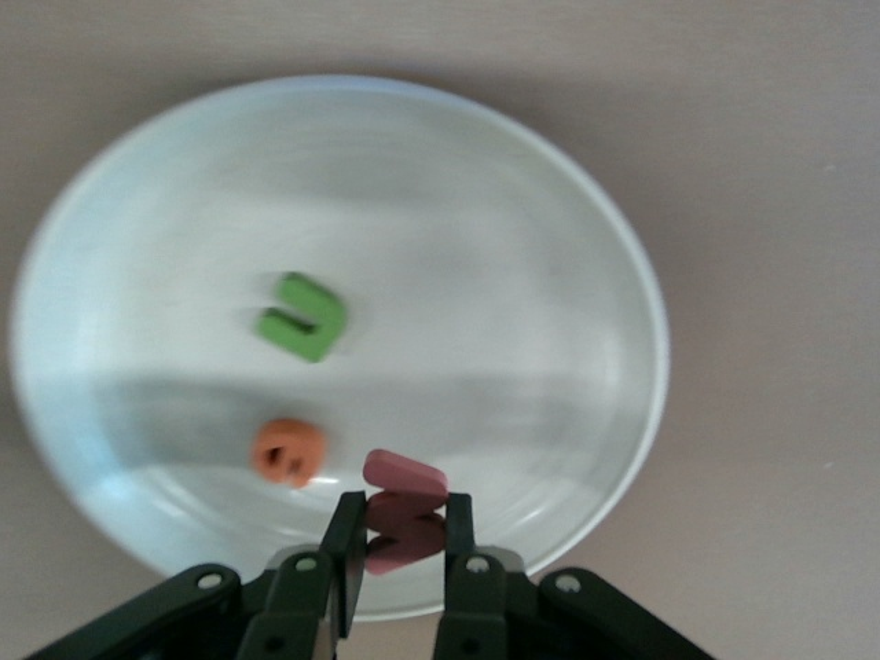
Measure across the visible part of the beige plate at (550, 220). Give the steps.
Actual size ≈ 18.8 cm
Edges: (12, 334), (665, 318)
Size in pixels = √((665 - 12)² + (334 - 318)²) = 653 px
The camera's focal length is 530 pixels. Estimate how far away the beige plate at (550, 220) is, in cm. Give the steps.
Distance = focal length · actual size / size in pixels = 530 · 18.8 / 653 = 15.3 cm
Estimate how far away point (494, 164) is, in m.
0.150
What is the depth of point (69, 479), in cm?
17.1
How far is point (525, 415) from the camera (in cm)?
19.9
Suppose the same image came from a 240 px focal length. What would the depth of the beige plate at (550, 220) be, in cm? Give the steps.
Distance = focal length · actual size / size in pixels = 240 · 18.8 / 653 = 6.9 cm
